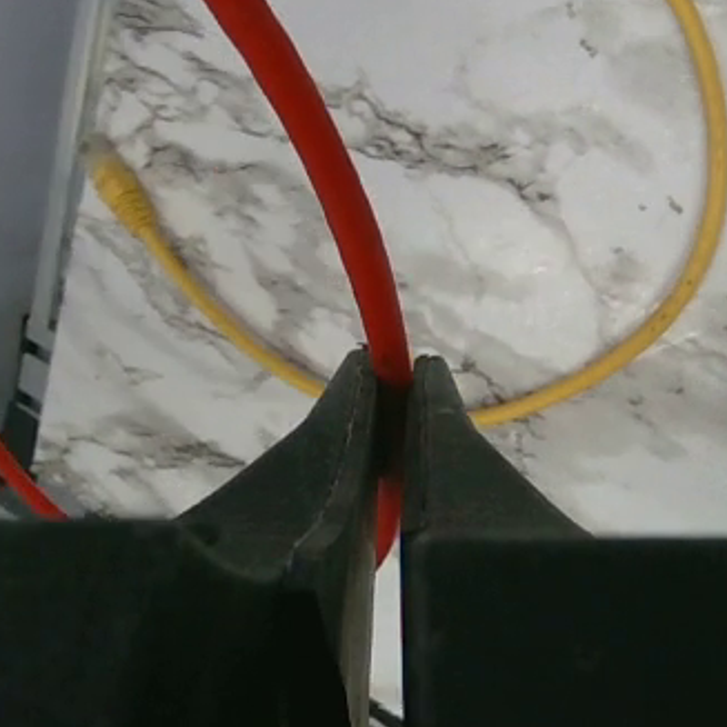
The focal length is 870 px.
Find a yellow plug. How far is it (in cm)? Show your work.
Position in the image: (116, 183)
Opposite edges: (86, 143), (157, 237)
Size in pixels = √((157 − 86)² + (237 − 143)²) = 118 px
Actual size ≈ 4.8 cm
Depth = focal length × actual size ÷ size in pixels = 870 × 4.8 ÷ 118 = 35.4 cm
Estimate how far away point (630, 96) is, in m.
0.259
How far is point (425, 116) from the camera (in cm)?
28.7
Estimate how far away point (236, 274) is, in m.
0.334
